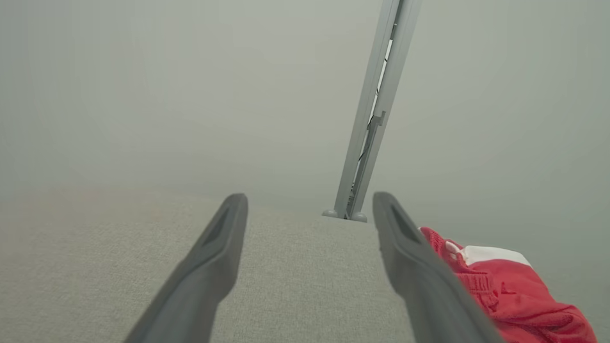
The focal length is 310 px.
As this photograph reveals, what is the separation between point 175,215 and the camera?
0.416m

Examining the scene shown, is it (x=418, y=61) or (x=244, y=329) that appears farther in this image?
(x=418, y=61)

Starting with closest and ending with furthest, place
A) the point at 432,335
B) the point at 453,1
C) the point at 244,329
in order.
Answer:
the point at 432,335 → the point at 244,329 → the point at 453,1

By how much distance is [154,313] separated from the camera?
62 millimetres

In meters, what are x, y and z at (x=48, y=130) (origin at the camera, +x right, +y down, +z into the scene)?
(-0.609, -0.097, 0.748)

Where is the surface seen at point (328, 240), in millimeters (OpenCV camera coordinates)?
(32, 93, 415)

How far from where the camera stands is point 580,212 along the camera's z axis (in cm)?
75.3

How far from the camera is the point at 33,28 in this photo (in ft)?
2.204

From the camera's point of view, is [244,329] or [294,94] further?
[294,94]

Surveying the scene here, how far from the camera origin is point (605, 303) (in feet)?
1.272

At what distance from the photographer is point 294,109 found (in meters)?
0.706

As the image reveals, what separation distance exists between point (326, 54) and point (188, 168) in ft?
1.373

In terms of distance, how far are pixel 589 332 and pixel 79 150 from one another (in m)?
0.969

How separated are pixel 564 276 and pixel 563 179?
408 mm

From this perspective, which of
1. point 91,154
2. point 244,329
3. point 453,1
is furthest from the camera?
point 91,154

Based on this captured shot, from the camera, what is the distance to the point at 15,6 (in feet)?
2.159

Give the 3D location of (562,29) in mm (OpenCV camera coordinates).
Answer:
(542, -301, 626)

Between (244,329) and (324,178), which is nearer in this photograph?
(244,329)

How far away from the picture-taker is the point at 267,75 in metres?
0.685

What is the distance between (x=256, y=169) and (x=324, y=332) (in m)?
0.528

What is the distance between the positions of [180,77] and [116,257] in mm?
484

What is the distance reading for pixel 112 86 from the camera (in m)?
0.707

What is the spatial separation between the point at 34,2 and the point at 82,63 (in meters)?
0.149
